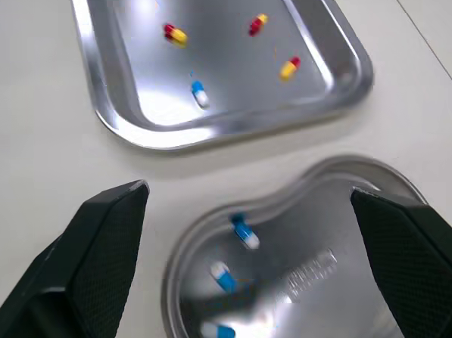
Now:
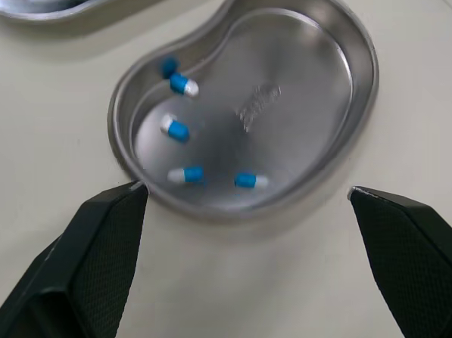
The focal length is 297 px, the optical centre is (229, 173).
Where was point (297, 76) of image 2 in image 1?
[356, 257]
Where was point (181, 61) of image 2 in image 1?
[251, 214]
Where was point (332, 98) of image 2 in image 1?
hidden
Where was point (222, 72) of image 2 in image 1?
[285, 232]
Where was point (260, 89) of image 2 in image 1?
[315, 260]
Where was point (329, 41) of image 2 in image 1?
hidden
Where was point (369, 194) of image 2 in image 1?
on the gripper
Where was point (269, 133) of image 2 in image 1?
[311, 311]
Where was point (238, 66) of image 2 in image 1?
[302, 230]
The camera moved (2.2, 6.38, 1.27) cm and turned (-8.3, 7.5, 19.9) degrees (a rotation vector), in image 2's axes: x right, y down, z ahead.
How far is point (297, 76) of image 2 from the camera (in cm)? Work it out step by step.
Same point in image 1: (356, 257)
Lens distortion: small
With the camera's turn undone = (356, 257) rotated by (8.3, -7.5, -19.9) degrees = (323, 172)
Parallax in y = 172 - 76 = 96 px
Pixels from centre = 172 - 173 = -1 px
Depth = (focal length · move down - pixels from centre · move ahead) / parallax = (297 · 6.38 - (-1) · 1.27) / 96 = (1894.86 - (-1.27)) / 96 = 1896.13 / 96 = 19.8 cm
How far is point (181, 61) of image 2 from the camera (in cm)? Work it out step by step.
Same point in image 1: (251, 214)
Lens distortion: small
With the camera's turn undone = (251, 214) rotated by (8.3, -7.5, -19.9) degrees = (218, 168)
Parallax in y = 168 - 61 = 107 px
Pixels from centre = 168 - 173 = -5 px
Depth = (focal length · move down - pixels from centre · move ahead) / parallax = (297 · 6.38 - (-5) · 1.27) / 107 = (1894.86 - (-6.35)) / 107 = 1901.21 / 107 = 17.8 cm
